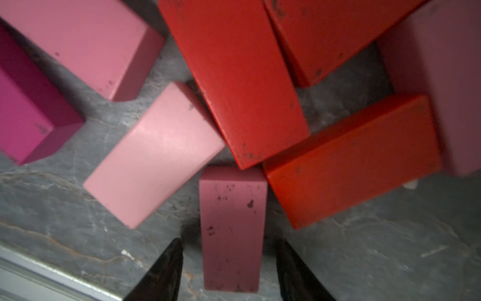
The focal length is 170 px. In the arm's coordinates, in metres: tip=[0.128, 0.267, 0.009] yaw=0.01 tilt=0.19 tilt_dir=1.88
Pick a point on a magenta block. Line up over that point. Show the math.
Magenta block: pixel (430, 48)
Where the gripper would land: (232, 247)
Offset right in the picture: about 0.064 m
Offset up in the picture: about 0.089 m
Picture right, in the arm's axes = (cos(yaw), sin(yaw)) = (cos(0.01), sin(0.01)) = (1.000, 0.010)
Picture up, in the arm's axes = (-sin(yaw), cos(yaw)) = (-0.010, 1.000)
Move = offset right * picture right + offset up * picture up = 0.064 * (1.000, 0.010) + 0.089 * (-0.010, 1.000) = (0.063, 0.090) m
Target = tip + move = (0.128, 0.267) + (0.063, 0.090) = (0.191, 0.357) m
Distance to move = sqrt(0.063^2 + 0.090^2) = 0.110 m
Lined up before moving (within 0.02 m)? 0.110 >= 0.02, so no
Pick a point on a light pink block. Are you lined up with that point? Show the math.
Light pink block: pixel (172, 141)
Where the gripper would land: (232, 247)
Offset right in the picture: about -0.023 m
Offset up in the picture: about 0.059 m
Picture right, in the arm's axes = (cos(yaw), sin(yaw)) = (cos(0.01), sin(0.01)) = (1.000, 0.010)
Picture up, in the arm's axes = (-sin(yaw), cos(yaw)) = (-0.010, 1.000)
Move = offset right * picture right + offset up * picture up = -0.023 * (1.000, 0.010) + 0.059 * (-0.010, 1.000) = (-0.024, 0.059) m
Target = tip + move = (0.128, 0.267) + (-0.024, 0.059) = (0.104, 0.326) m
Distance to move = sqrt((-0.024)^2 + 0.059^2) = 0.064 m
Lined up (within 0.02 m)? 0.064 >= 0.02, so no
